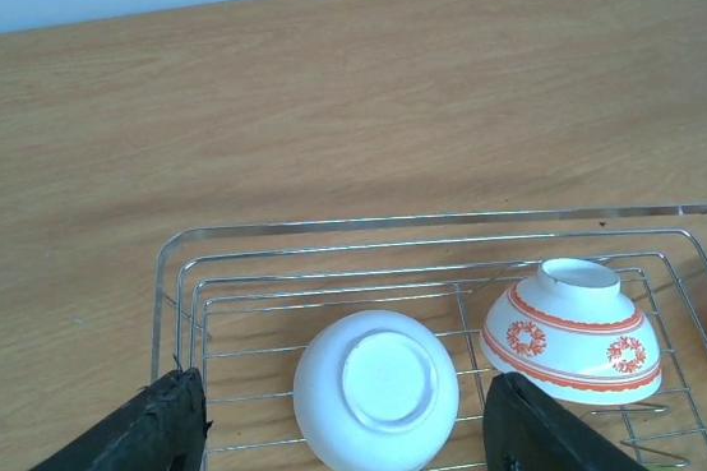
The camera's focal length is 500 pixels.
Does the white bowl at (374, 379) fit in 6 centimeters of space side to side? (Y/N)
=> N
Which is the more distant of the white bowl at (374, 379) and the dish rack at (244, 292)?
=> the dish rack
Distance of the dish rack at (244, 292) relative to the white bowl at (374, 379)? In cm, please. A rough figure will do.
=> 14 centimeters
